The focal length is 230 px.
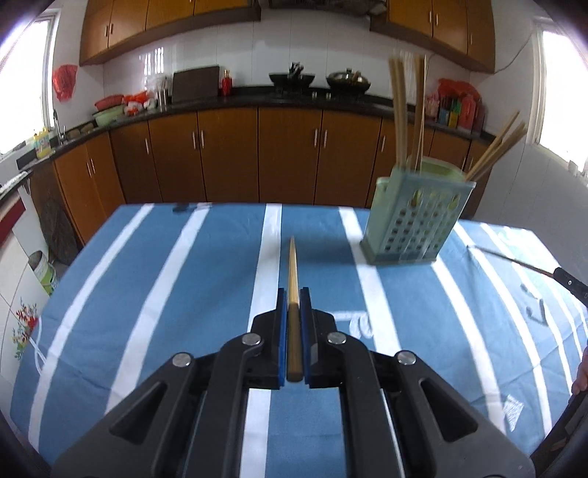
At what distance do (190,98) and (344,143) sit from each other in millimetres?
1268

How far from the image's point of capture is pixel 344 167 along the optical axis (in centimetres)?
137.2

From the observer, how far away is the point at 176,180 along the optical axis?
54.32 inches

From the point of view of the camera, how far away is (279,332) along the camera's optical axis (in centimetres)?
8.2

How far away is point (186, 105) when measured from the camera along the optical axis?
1151mm

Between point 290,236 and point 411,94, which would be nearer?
point 290,236

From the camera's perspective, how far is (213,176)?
138.3 cm

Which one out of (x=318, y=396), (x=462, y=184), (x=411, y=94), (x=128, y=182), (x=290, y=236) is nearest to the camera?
(x=318, y=396)

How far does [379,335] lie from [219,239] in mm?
250

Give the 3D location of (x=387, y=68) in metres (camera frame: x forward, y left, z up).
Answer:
(1.349, -0.777, 1.423)

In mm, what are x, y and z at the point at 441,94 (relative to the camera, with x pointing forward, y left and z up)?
(1345, -1300, 1274)

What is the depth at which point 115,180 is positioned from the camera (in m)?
1.275

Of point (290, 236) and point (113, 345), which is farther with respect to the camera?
point (290, 236)

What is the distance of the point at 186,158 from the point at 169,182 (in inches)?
9.29

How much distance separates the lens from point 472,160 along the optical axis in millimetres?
1261

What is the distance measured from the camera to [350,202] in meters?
1.536

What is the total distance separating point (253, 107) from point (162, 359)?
1.297 metres

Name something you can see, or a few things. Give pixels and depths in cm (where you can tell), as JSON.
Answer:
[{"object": "wooden chopstick", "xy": [292, 268]}, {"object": "blue striped tablecloth", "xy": [184, 294], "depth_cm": 23.9}, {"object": "green perforated utensil holder", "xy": [415, 221], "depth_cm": 25.2}]
